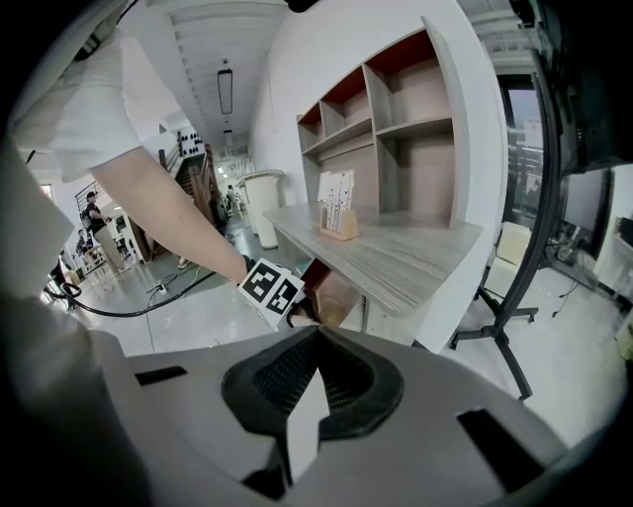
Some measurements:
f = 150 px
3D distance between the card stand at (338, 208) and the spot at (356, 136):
52 centimetres
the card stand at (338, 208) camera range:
33 centimetres
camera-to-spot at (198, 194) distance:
205 centimetres
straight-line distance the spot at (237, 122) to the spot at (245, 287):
435 centimetres
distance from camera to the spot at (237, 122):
263 centimetres
